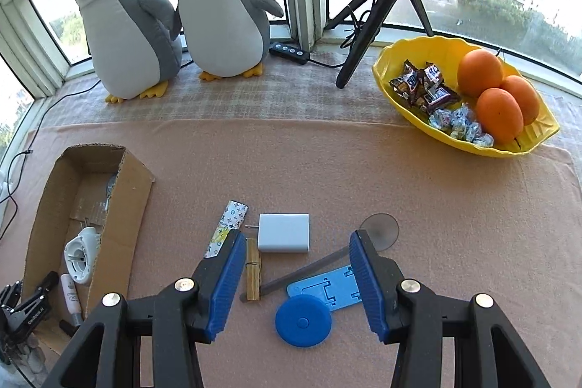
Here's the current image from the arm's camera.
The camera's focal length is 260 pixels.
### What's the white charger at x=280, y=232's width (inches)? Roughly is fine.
2 inches.

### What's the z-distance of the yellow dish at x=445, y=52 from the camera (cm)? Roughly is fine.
32 centimeters.

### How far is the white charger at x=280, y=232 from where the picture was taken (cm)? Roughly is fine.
23 centimeters.

